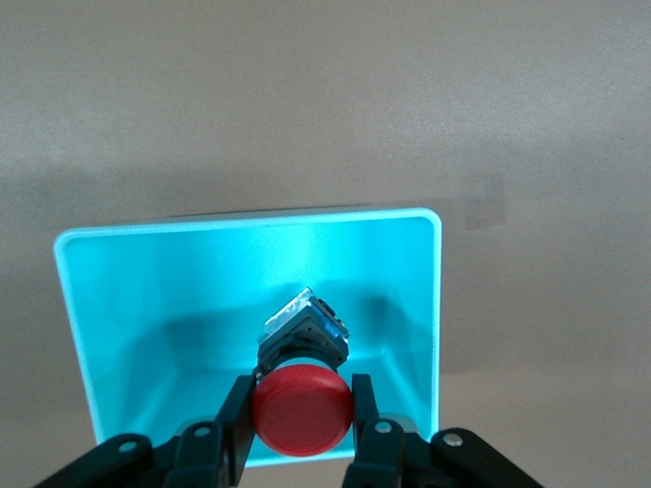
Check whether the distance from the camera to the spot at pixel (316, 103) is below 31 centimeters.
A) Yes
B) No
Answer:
A
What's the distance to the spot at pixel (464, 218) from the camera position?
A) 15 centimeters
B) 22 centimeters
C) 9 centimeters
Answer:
B
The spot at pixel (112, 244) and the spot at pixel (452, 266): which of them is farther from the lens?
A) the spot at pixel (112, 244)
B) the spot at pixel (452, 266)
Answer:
B
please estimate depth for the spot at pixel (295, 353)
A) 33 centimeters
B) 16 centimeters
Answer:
B
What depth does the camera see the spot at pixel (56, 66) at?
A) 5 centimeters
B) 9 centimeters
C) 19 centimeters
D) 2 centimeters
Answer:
C
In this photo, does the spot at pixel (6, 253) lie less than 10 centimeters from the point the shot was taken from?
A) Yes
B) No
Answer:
B
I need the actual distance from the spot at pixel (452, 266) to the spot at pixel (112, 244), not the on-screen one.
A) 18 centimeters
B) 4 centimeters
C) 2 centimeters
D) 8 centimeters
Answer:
A
